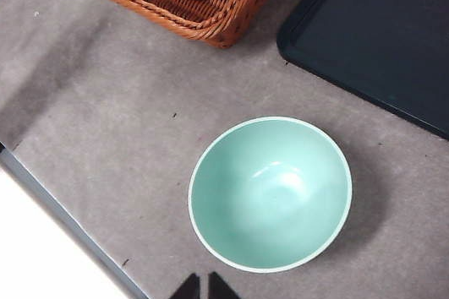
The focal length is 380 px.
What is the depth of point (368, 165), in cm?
31.2
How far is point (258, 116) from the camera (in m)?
0.363
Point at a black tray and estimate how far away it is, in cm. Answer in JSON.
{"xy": [391, 47], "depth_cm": 33.1}
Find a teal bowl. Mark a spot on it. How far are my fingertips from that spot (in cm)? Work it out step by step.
Where the fingertips would meet: at (205, 285), depth ≈ 12.3 cm
Teal bowl: at (269, 195), depth ≈ 33.3 cm
Forward = object depth - fingertip depth = 33.3 - 12.3 = 21.0 cm
Right of the fingertips ≈ 5.8 cm
Down from the fingertips ≈ -2.8 cm
Straight-line distance = √(forward² + right² + down²) = √(21.0² + 5.8² + (-2.8)²) = 22.0 cm
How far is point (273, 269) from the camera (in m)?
0.258
